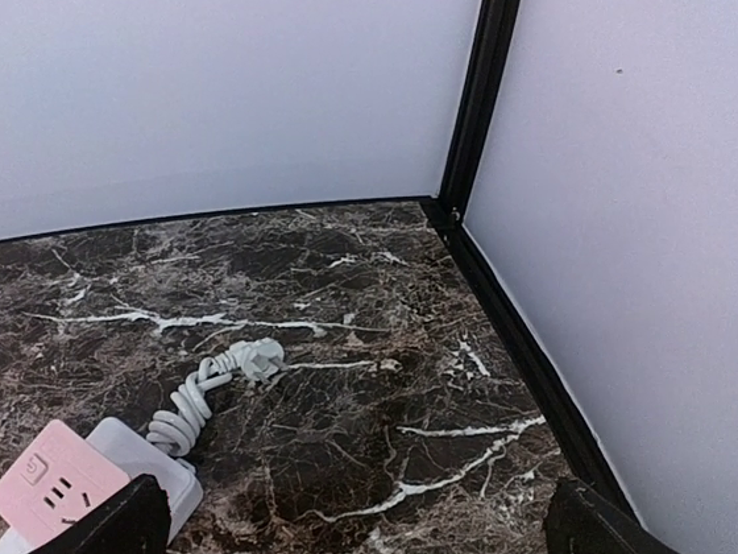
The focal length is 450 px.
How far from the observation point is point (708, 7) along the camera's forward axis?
0.667ft

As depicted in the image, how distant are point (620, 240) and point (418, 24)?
28.9cm

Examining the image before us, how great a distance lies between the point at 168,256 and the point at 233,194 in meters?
0.116

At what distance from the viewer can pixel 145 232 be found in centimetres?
42.9

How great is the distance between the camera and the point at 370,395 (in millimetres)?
325

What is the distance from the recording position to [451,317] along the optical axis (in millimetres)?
395

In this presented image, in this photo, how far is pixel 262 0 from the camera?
35.6 cm

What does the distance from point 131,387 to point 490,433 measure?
26.9cm

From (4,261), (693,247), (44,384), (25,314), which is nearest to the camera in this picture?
(693,247)

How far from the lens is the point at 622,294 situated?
330 millimetres

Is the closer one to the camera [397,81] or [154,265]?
[154,265]

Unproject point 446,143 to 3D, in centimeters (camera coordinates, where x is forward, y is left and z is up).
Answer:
(52.7, -9.4, 16.2)

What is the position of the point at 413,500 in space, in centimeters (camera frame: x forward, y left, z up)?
(26.7, -2.9, -14.4)

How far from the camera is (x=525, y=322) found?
1.535ft

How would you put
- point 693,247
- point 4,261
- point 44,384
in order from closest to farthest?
point 693,247
point 44,384
point 4,261

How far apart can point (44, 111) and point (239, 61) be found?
206 millimetres

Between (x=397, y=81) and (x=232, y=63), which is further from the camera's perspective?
(x=397, y=81)

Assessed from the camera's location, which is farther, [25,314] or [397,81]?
[397,81]

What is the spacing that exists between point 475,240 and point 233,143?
12.28 inches

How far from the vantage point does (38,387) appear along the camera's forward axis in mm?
280

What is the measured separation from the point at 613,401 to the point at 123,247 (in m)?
0.483

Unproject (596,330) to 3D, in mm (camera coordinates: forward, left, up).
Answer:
(363, -201, -47)

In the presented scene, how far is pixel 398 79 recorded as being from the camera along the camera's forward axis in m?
0.452
